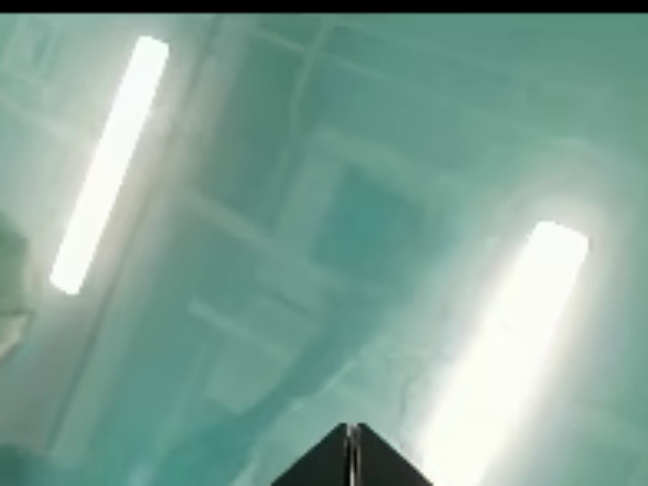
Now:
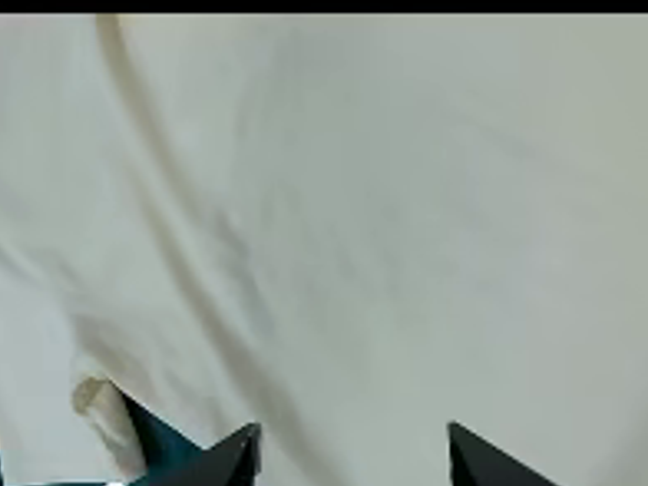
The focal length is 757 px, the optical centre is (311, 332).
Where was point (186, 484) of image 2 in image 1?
on the gripper
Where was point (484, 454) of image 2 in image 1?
on the gripper
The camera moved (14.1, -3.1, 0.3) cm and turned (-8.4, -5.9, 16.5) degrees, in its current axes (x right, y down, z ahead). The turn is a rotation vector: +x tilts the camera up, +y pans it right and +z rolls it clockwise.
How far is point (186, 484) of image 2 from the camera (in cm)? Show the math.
Match in image 1: it moves with the camera, so can't triangulate
Estimated depth ~ 13.3 cm
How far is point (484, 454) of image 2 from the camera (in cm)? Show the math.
Match in image 1: it moves with the camera, so can't triangulate
Estimated depth ~ 14.5 cm
